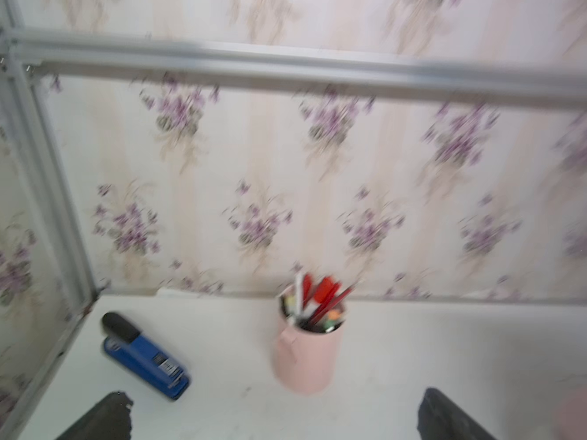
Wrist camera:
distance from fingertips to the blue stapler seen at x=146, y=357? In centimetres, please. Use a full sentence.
The gap between the jaw tips and the blue stapler seen at x=146, y=357 is about 36.6 centimetres.
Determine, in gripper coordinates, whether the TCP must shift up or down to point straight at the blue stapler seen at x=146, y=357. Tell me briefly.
The gripper should go down.
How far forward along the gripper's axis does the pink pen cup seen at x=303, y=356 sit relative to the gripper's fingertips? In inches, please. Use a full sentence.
Projected onto the approach axis, the distance from the fingertips to the pink pen cup seen at x=303, y=356 comes to 8.4 inches.
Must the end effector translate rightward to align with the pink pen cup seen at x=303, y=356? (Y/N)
Y.
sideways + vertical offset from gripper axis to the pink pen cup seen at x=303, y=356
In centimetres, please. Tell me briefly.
It's 3.7 centimetres right and 21.3 centimetres down.
